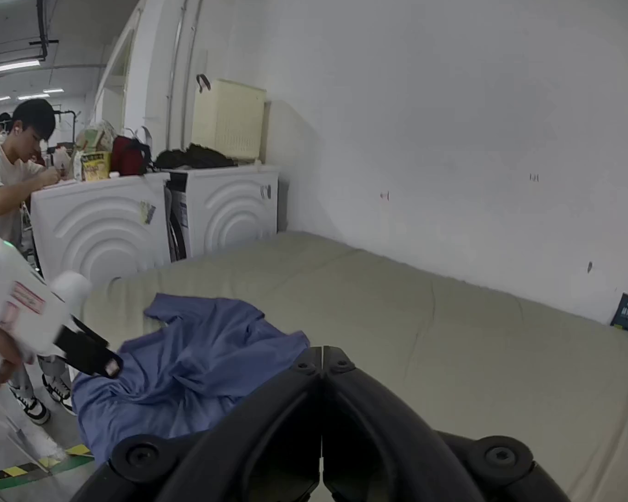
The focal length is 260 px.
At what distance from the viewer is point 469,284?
0.909 metres

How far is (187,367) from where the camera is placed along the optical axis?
0.437m

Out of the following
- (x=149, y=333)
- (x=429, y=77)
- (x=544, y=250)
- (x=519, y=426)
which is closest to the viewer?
(x=519, y=426)

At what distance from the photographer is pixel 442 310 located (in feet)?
2.385

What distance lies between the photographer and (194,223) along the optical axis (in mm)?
1078

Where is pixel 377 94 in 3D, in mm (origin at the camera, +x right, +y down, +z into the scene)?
(296, -744, 1068)

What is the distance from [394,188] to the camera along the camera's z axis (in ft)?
3.722

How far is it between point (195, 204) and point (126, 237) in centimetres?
33.2

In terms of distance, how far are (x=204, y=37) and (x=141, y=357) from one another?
218.5cm

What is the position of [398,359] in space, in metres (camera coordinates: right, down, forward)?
(0.186, 0.244, 0.534)

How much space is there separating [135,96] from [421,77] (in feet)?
6.725

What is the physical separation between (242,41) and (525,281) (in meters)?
2.361

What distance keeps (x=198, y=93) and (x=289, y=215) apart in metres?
0.947

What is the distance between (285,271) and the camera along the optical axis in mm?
925

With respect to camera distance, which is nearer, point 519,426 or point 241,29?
point 519,426

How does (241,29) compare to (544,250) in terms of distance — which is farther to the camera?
(241,29)

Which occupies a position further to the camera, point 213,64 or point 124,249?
point 213,64

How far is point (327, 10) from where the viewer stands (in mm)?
1069

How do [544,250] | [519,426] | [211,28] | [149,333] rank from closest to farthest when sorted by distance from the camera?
[519,426]
[149,333]
[544,250]
[211,28]

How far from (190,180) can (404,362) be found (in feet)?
3.345

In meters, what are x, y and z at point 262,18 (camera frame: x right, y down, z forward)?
(-0.392, -1.671, 1.364)

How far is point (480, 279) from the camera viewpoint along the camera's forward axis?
96.1 cm

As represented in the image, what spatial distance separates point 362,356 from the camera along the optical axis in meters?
0.542
